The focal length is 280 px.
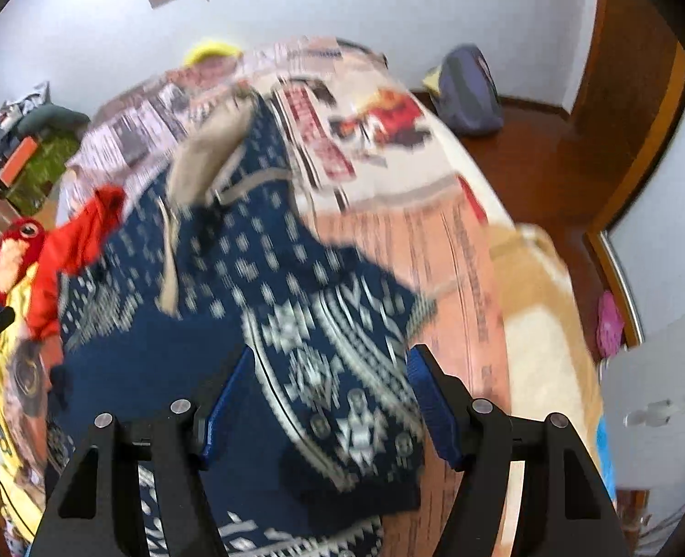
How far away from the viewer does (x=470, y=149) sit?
1.063m

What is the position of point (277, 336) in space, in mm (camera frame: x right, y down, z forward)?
(-49, 44, 208)

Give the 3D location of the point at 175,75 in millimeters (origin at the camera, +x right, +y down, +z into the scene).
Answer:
(-394, -492, 461)

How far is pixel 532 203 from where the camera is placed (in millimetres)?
905

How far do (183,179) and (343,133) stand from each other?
24.6cm

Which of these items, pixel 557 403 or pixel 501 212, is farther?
pixel 501 212

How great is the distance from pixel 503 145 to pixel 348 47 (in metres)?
0.944

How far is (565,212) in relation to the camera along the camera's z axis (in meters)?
0.871

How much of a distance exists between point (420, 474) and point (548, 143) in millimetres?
1656

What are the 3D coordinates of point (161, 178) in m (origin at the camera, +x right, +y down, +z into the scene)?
(-0.242, -0.137, 0.309)

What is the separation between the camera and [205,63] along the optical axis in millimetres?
487

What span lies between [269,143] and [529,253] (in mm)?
312

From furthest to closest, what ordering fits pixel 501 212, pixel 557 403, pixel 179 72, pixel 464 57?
pixel 464 57 > pixel 179 72 > pixel 501 212 > pixel 557 403

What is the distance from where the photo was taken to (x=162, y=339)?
207 millimetres

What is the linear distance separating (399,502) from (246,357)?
13.7 cm

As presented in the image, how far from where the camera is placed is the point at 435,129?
1.261 feet

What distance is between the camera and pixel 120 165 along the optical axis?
1.301 ft

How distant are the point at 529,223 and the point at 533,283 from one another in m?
0.861

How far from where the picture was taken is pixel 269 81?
401 millimetres

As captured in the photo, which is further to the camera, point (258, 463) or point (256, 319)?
point (256, 319)

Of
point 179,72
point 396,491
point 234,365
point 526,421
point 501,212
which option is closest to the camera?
point 526,421

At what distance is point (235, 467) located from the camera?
6.00 inches

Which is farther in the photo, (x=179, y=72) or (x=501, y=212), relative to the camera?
(x=179, y=72)
